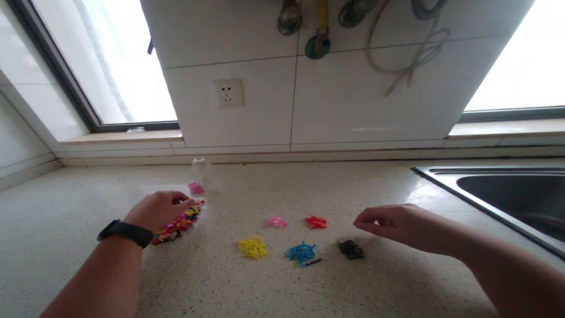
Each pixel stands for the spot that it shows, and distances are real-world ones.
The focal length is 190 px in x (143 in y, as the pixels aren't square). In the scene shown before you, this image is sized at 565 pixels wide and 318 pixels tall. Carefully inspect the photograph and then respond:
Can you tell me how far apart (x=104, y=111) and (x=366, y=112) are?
109.3 centimetres

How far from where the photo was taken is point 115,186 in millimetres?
492

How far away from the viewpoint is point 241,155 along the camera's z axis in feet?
2.21

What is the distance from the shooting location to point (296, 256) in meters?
0.29

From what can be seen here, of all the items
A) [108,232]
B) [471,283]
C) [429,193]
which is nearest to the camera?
[108,232]

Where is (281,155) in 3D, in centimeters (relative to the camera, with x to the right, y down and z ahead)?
(-0.9, -1.3, 68.9)

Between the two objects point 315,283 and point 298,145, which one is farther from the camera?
point 298,145

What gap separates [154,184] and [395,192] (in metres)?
0.64

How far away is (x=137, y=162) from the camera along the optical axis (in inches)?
26.32

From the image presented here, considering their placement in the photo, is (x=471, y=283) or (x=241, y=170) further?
(x=241, y=170)

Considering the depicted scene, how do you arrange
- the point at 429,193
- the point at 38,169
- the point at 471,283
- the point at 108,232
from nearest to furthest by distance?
1. the point at 108,232
2. the point at 471,283
3. the point at 429,193
4. the point at 38,169

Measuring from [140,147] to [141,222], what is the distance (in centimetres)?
53.1

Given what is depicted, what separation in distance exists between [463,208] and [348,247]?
0.956 ft

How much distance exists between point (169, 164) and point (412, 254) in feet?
2.42

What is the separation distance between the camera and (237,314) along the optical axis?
0.636 ft

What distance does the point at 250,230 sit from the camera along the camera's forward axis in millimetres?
341

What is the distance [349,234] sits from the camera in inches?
13.96

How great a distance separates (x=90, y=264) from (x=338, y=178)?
0.56 metres

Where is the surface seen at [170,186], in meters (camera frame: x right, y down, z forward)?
(-0.319, 0.102, 0.492)

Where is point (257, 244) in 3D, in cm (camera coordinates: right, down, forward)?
(-4.1, 19.3, 30.3)

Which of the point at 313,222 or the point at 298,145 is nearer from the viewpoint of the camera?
the point at 313,222

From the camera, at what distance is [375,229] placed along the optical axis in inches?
12.42

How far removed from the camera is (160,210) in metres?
0.27
